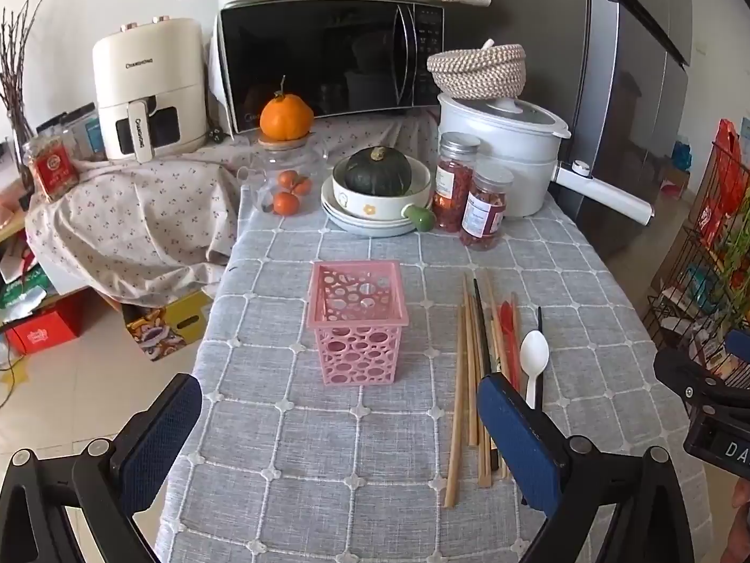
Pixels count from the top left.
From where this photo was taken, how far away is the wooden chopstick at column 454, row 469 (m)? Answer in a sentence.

The z-distance from the camera to the wooden chopstick at column 454, row 469 is 0.24 m.

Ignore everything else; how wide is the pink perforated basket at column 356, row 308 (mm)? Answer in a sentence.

The span of the pink perforated basket at column 356, row 308 from edge to edge is 77 mm.

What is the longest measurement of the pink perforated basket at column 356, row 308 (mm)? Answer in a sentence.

At its longest, the pink perforated basket at column 356, row 308 measures roughly 120 mm.

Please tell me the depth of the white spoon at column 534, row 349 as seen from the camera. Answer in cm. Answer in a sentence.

The white spoon at column 534, row 349 has a depth from the camera of 31 cm.

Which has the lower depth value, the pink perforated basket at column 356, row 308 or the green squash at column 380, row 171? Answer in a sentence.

Between the green squash at column 380, row 171 and the pink perforated basket at column 356, row 308, the nearer to the camera turns out to be the pink perforated basket.

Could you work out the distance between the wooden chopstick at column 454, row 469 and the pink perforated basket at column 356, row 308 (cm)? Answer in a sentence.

The vector from the wooden chopstick at column 454, row 469 to the pink perforated basket at column 356, row 308 has a length of 18 cm.

